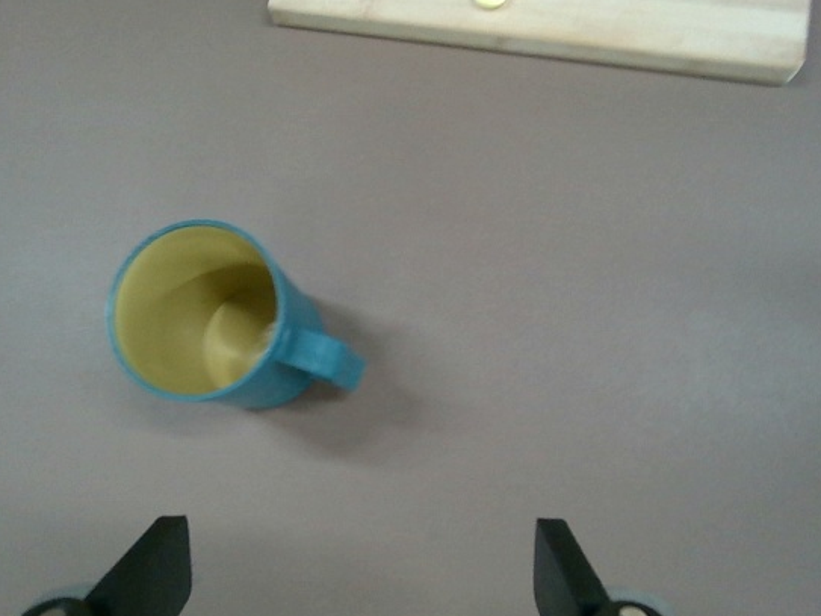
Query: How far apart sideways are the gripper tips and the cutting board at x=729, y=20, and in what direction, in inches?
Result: Approximately 8.2 in right.
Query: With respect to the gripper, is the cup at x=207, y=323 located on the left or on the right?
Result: Left, I think.
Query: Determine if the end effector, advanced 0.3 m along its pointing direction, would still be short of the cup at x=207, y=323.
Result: no
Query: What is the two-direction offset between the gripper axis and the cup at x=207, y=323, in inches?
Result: You'd move 4.1 in left and 2.0 in up.
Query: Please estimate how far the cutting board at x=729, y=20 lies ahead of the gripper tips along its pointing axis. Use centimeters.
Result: 20.5 cm along the approach axis.
